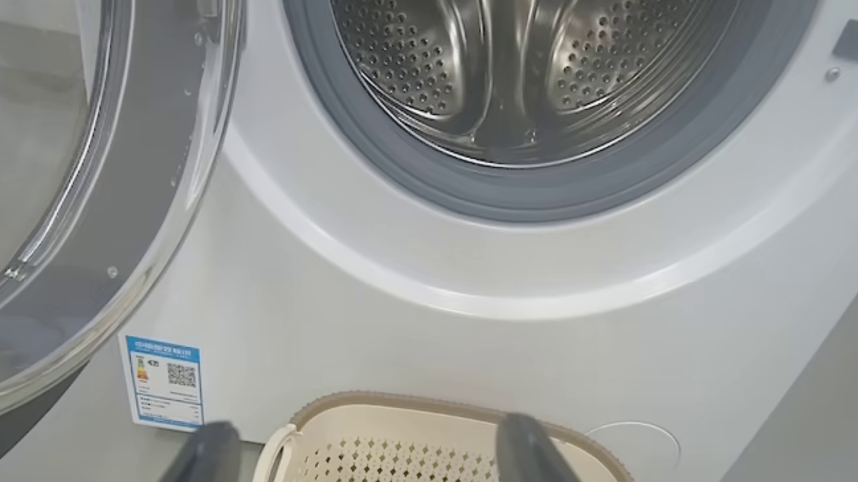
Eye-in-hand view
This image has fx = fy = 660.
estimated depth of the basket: 57 centimetres
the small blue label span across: 7 centimetres
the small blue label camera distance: 58 centimetres
